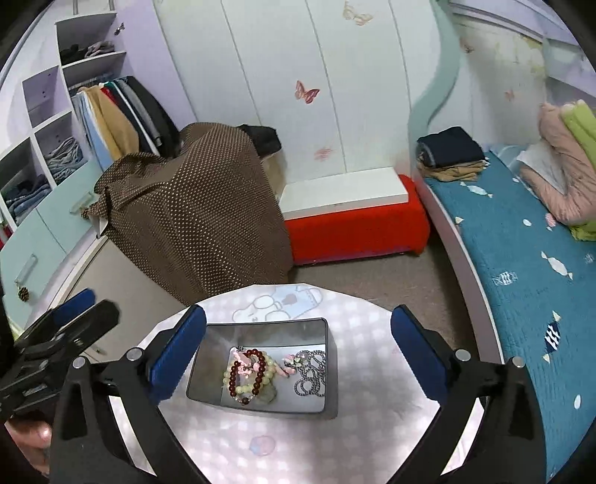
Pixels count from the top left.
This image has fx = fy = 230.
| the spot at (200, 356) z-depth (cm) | 21.7 |
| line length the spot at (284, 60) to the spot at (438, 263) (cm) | 130.7 |
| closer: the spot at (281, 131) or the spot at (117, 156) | spot at (117, 156) |
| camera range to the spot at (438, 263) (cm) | 106.5 |
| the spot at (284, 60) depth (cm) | 85.8 |
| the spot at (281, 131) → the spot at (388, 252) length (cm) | 85.8 |
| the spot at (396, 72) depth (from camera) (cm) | 81.9 |
